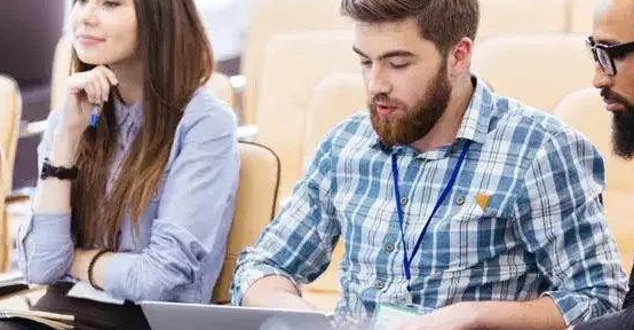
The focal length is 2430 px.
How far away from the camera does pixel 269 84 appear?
641 centimetres

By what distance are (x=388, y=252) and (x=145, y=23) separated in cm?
84

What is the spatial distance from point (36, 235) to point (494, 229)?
0.99 metres

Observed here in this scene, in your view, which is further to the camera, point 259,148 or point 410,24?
point 259,148

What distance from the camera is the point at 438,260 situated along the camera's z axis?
3.82 metres

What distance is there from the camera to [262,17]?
311 inches

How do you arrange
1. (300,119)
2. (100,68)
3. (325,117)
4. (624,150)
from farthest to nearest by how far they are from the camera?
1. (300,119)
2. (325,117)
3. (100,68)
4. (624,150)

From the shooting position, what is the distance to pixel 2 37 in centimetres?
892

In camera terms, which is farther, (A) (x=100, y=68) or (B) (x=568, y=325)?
(A) (x=100, y=68)

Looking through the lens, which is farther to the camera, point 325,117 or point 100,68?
point 325,117

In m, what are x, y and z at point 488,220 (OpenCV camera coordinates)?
(0.27, 0.09, 3.78)

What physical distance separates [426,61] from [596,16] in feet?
1.51

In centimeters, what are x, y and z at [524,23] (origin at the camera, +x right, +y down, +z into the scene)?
(63, -43, 737)

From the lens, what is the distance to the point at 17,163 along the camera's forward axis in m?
8.67

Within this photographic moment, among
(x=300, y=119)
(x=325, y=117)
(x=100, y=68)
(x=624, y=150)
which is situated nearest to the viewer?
(x=624, y=150)

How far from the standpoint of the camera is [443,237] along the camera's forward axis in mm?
3800

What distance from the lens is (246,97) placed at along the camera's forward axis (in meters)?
7.40

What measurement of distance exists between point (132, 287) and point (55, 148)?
33 cm

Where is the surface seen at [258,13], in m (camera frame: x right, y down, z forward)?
(-0.19, -0.49, 7.91)

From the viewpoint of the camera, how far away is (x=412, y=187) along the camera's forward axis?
388 centimetres

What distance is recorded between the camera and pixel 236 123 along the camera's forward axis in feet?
14.9

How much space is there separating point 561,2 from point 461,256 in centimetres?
367

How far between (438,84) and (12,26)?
17.4ft
